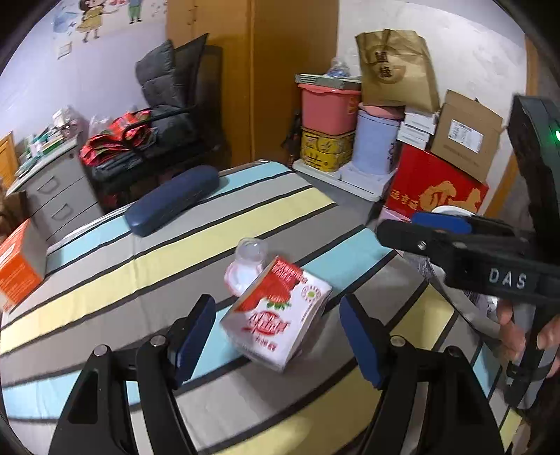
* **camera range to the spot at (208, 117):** 80.0 centimeters
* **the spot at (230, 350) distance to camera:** 14.5 centimeters
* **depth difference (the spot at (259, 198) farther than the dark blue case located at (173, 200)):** 3.8 centimeters
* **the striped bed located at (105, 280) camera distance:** 17.8 centimeters
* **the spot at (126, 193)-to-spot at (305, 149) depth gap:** 28.0 centimeters
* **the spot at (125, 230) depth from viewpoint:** 23.2 centimeters
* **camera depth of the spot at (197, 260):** 20.6 centimeters
